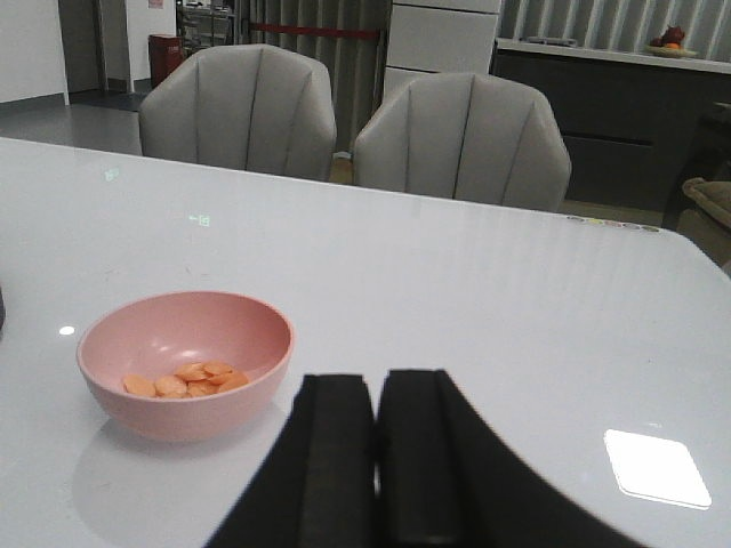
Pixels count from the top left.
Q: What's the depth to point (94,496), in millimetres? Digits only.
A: 319
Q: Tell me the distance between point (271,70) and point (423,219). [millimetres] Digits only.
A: 780
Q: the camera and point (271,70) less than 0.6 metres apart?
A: No
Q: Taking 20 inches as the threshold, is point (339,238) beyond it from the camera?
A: Yes
